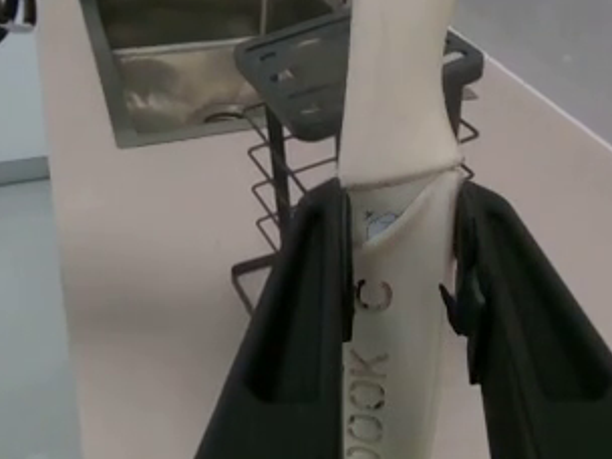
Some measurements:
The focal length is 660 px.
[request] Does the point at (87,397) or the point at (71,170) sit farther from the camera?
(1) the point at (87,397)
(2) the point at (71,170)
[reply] (2) the point at (71,170)
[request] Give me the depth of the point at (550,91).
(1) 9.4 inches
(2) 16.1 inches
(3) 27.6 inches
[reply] (3) 27.6 inches
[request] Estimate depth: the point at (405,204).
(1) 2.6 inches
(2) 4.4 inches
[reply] (2) 4.4 inches
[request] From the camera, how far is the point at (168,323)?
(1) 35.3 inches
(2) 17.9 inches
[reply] (2) 17.9 inches
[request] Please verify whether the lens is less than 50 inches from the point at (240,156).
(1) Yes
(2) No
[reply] (1) Yes
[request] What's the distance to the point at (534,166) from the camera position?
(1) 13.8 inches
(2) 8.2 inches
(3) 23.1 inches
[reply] (3) 23.1 inches
